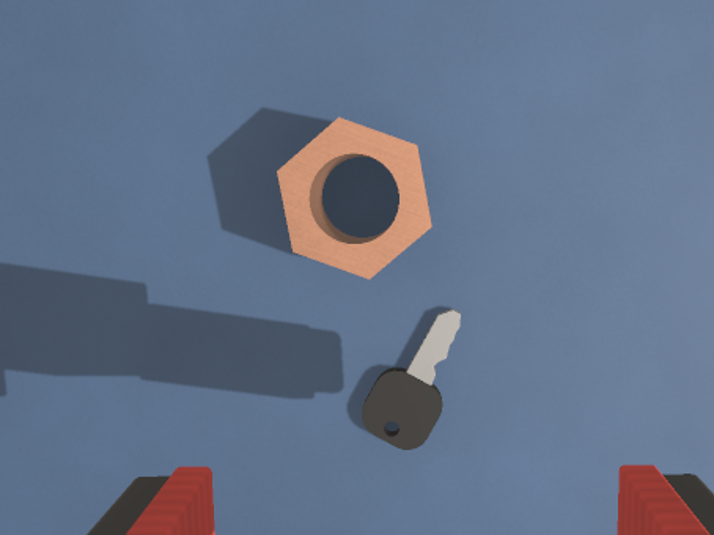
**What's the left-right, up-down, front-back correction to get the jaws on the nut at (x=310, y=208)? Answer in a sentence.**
You'd move 2.3 cm to the left, 4.9 cm up and 4.0 cm forward.

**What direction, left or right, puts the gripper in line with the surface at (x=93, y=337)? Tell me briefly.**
Left, judging by the image.

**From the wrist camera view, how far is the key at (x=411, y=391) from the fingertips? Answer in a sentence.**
It measures 5.2 cm.

